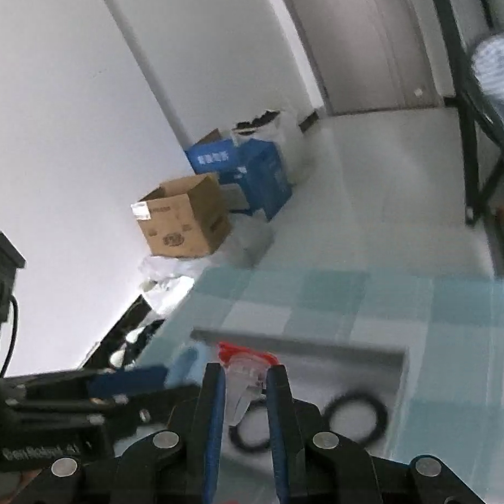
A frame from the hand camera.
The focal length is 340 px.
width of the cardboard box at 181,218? Around 29.9 cm, I'd say.
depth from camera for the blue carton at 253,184 About 127.9 cm.
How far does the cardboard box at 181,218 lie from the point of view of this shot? About 101.9 cm from the camera.
